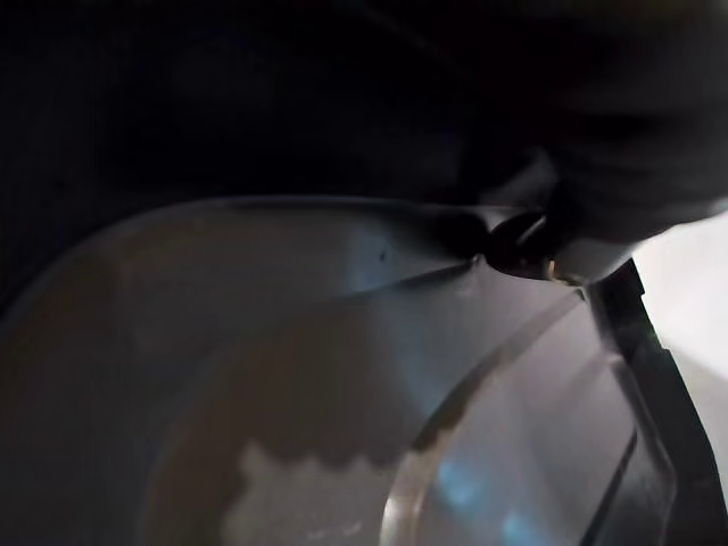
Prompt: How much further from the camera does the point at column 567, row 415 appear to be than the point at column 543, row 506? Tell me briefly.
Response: Around 24 millimeters deeper.

